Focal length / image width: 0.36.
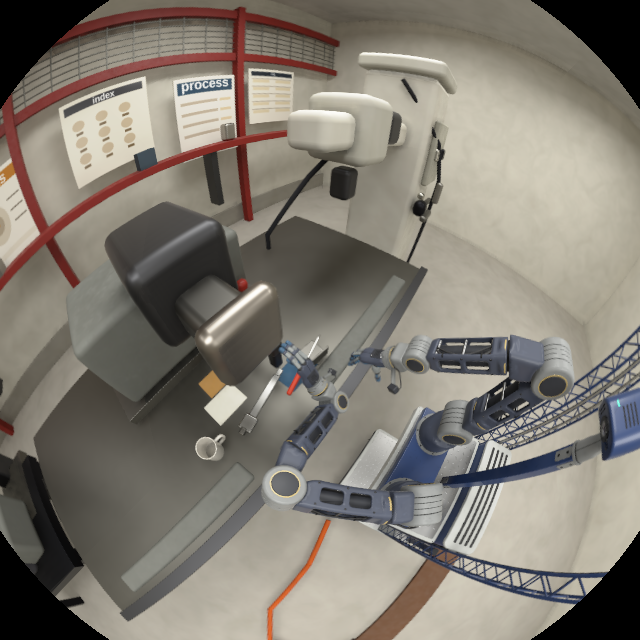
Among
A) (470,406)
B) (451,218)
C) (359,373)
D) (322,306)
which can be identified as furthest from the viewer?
(451,218)

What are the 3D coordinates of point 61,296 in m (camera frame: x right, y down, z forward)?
(-2.957, -0.269, 1.422)

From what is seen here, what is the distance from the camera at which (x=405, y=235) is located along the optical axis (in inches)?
69.81

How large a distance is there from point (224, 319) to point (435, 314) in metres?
2.382

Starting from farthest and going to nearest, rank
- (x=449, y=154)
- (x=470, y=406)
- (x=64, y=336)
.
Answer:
(x=449, y=154) > (x=64, y=336) > (x=470, y=406)

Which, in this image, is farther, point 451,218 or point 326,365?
point 451,218

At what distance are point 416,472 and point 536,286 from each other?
4.493m

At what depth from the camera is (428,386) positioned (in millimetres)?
1754

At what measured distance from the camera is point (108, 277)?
1.866 feet

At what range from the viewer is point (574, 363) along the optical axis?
1.885 metres

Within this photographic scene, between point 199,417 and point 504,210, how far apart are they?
451.7 centimetres

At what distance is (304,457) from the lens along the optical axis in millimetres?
482

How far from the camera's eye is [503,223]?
2776 millimetres

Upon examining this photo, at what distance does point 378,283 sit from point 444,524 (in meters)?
1.185

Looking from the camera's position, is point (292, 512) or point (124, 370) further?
point (292, 512)

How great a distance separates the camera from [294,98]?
2.569m

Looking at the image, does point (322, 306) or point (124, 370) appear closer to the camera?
point (124, 370)

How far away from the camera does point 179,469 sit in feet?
1.945

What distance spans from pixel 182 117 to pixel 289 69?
2.117 meters

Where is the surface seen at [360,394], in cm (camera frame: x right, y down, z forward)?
(31.3, 57.5, 170.3)

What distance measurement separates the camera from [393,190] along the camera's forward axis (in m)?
1.448

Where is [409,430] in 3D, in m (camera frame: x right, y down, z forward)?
(0.328, 0.406, 0.738)

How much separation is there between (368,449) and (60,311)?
347.9 centimetres
